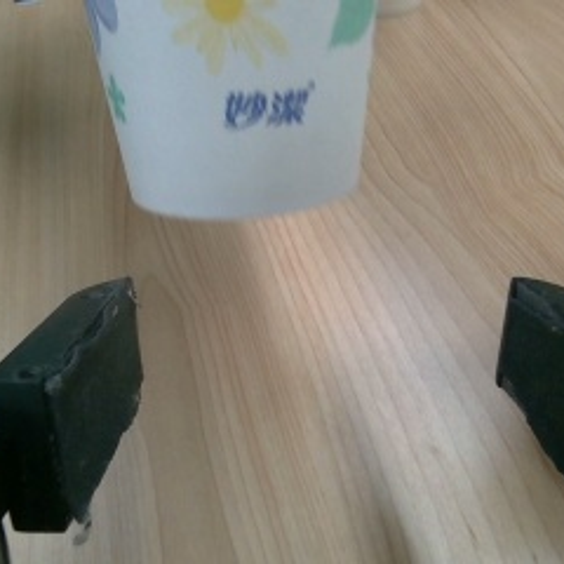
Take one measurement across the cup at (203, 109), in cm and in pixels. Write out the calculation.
Physical span ≈ 4.9 cm
Edge pixels: (111, 109), (365, 109)
Apparent span = 365 - 111 = 254 px
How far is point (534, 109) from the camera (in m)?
0.254
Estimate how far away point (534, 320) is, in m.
0.085
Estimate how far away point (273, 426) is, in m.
0.175
